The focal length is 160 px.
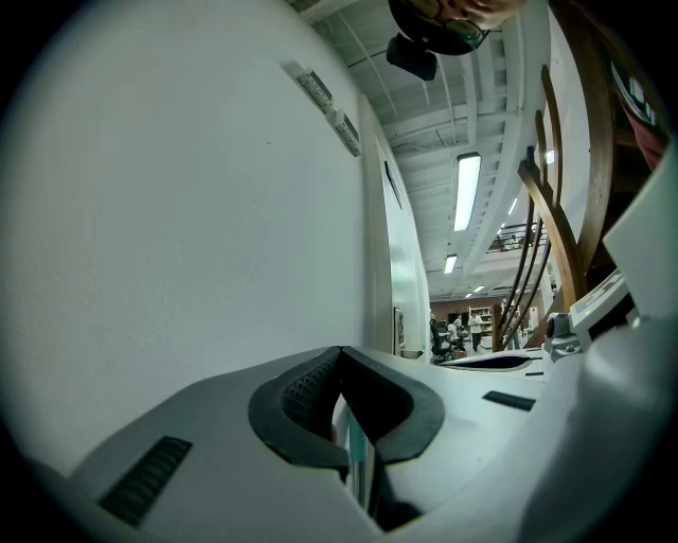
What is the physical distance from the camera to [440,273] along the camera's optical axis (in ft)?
13.505

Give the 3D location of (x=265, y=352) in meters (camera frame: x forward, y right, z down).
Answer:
(0.096, -0.051, 0.056)

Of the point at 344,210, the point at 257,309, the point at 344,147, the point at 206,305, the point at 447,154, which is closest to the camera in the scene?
the point at 206,305

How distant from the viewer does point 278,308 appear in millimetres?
112

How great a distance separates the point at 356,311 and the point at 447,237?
126.51 inches

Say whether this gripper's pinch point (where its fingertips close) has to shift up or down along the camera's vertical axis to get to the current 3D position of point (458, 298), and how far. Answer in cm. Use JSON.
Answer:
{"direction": "down", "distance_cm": 82.3}

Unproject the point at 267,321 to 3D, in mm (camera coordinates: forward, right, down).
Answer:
(102, -50, 36)

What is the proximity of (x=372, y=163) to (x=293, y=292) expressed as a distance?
1.347 feet

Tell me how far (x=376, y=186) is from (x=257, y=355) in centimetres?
39.3

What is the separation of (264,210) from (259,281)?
0.053m

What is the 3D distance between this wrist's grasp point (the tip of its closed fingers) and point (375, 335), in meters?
0.171

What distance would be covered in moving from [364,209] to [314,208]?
6.86 inches

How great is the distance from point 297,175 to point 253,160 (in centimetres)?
5.1

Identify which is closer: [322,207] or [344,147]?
[322,207]

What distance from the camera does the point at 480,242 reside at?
8.333ft

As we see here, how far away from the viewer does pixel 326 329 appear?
0.518ft

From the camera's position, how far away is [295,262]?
133mm

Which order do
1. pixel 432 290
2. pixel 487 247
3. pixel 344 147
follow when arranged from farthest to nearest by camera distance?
pixel 432 290 > pixel 487 247 > pixel 344 147

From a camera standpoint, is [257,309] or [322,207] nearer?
[257,309]

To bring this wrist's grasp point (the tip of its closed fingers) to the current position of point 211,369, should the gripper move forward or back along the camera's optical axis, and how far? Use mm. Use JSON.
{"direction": "back", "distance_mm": 45}

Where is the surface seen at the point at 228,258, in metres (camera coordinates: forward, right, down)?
(0.084, -0.066, -0.007)

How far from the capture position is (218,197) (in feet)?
0.262

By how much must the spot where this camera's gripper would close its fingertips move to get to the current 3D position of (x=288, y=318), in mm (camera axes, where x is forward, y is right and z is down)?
(8, -48, -16)

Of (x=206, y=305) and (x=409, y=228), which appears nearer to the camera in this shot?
(x=206, y=305)

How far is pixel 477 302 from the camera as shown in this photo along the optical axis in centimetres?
406.0

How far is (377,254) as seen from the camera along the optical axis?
304 millimetres

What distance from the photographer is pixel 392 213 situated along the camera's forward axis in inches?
23.58
